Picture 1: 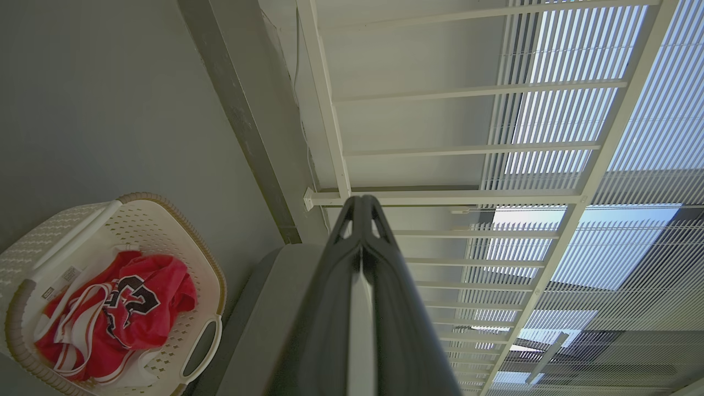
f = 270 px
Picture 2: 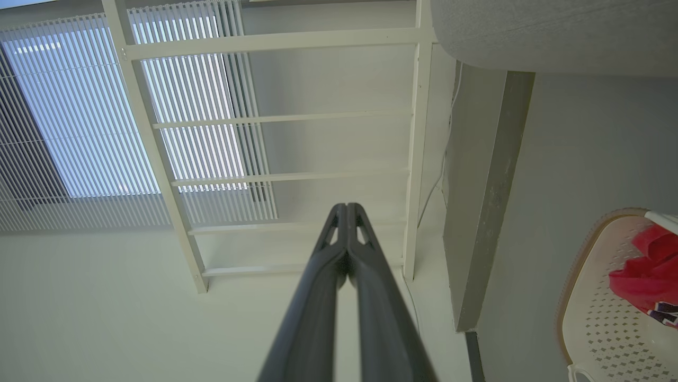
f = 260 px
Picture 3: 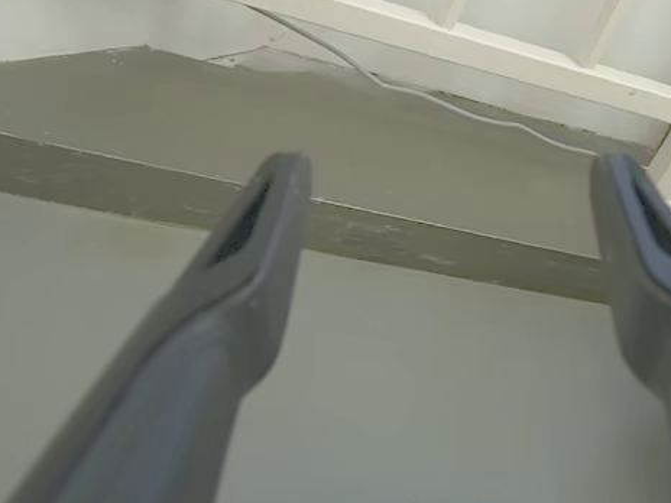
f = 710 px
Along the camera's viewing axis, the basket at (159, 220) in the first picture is 15.7 inches out.
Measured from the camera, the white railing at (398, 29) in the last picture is 31.3 inches away.
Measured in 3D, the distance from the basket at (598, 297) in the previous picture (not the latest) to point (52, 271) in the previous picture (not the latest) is 74.4 inches.
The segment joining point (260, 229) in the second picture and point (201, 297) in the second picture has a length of 16.3 inches.
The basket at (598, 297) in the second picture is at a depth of 15.2 inches.
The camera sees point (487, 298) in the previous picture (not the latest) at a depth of 35.2 inches.
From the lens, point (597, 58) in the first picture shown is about 28.3 inches away.
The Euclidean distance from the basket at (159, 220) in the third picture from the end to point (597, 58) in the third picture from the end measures 43.9 inches.
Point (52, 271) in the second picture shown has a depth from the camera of 44.1 inches.
